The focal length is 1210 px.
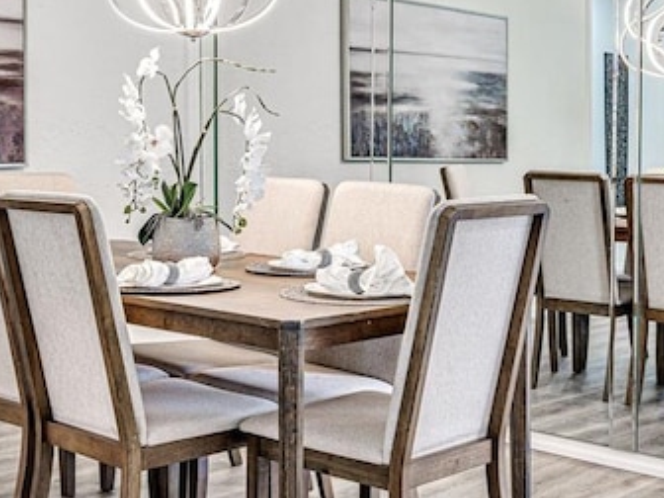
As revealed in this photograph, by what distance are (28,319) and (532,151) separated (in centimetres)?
211

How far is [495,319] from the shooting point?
8.55ft

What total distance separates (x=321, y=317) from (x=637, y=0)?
2.01 m

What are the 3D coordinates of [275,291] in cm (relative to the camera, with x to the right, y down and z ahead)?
(-14, 10, 293)

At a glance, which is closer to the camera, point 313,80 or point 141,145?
point 141,145

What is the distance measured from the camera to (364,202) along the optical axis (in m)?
3.59

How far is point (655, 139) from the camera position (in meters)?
3.89

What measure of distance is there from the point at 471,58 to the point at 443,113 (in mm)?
235

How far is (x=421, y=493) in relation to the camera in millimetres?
3673

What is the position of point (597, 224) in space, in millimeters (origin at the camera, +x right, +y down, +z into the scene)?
(882, -83, 4080)

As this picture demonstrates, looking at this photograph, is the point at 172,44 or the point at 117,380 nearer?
the point at 117,380

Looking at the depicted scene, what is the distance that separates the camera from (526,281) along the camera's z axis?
8.68 ft

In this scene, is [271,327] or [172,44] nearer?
[271,327]

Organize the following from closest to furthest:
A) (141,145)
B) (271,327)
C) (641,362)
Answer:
(271,327), (141,145), (641,362)

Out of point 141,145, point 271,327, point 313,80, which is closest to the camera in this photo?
point 271,327

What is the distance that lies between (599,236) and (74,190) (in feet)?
6.18

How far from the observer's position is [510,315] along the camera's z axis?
8.72 ft

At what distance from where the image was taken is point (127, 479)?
8.49ft

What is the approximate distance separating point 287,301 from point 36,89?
2.34m

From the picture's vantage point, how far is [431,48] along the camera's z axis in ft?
15.0

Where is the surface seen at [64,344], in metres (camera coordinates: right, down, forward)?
(-0.59, 0.21, 2.67)

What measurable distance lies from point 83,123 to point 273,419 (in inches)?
98.3

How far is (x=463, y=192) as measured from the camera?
4.46 metres
